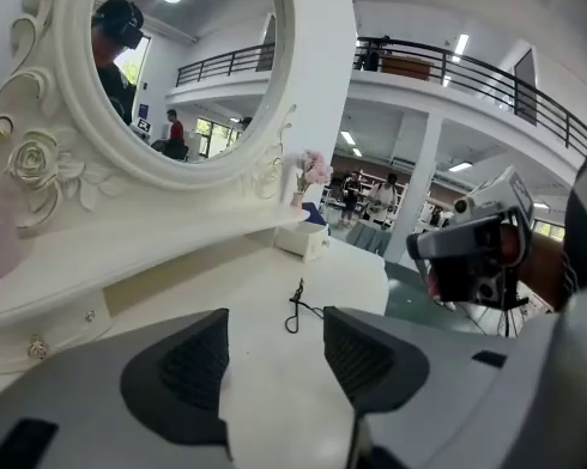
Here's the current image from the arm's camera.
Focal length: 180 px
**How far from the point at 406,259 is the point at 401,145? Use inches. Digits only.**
108.1

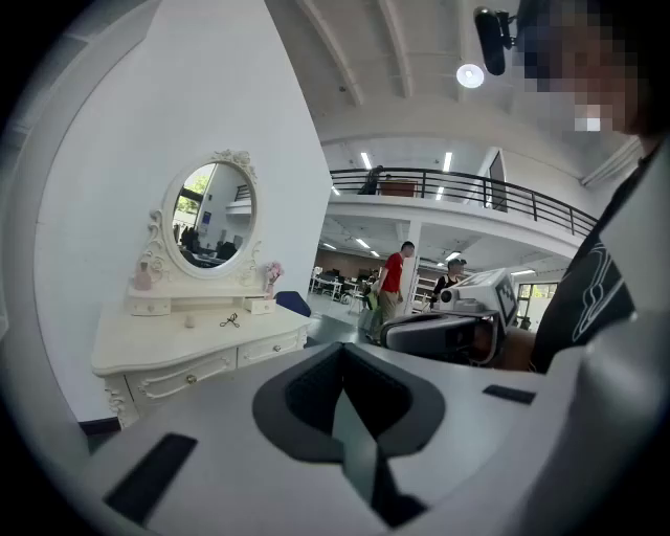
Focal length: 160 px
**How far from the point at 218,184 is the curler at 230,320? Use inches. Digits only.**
28.1

